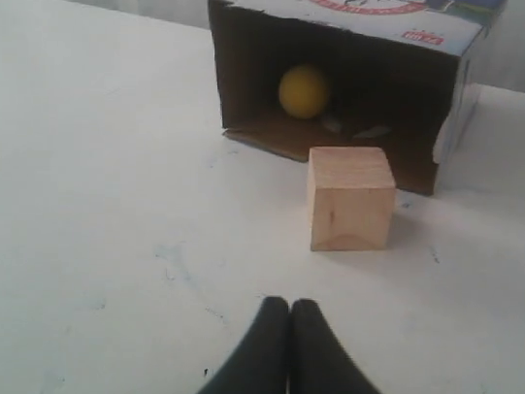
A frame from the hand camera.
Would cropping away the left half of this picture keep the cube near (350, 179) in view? Yes.
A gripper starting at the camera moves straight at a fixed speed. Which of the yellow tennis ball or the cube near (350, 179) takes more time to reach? The yellow tennis ball.
